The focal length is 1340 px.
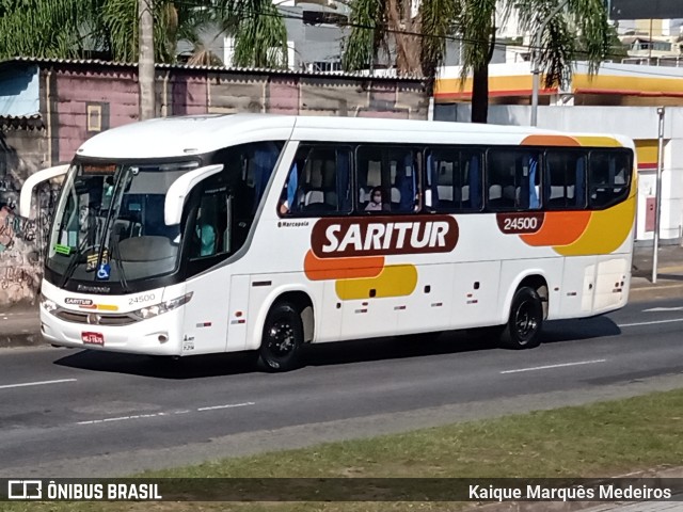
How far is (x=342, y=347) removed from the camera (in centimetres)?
2017

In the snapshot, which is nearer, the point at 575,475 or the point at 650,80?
the point at 575,475

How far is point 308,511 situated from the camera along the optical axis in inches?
332

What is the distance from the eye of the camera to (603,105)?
154 feet

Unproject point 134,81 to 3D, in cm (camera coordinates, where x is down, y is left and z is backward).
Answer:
(-317, 375, -2427)

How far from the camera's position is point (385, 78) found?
91.7ft

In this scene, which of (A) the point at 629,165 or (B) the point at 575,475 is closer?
(B) the point at 575,475

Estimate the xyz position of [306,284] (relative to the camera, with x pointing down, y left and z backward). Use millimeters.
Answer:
(358, 439, -16922)

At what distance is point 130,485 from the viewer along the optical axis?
9070 mm

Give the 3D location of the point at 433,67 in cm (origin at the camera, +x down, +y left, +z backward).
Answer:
(-413, -202, -2930)

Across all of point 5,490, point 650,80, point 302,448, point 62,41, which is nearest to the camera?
point 5,490

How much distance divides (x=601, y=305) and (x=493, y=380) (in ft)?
17.4

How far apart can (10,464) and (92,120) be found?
1381 cm

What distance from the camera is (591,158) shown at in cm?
2114

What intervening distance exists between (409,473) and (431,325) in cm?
901

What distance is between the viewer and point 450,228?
61.6 ft

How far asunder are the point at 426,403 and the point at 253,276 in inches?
116

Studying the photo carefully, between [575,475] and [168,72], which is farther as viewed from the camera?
[168,72]

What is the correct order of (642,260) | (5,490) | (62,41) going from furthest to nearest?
(642,260) > (62,41) > (5,490)

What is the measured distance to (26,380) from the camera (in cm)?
1580

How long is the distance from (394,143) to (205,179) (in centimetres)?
337

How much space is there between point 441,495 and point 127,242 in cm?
750

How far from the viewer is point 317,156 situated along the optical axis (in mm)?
17016
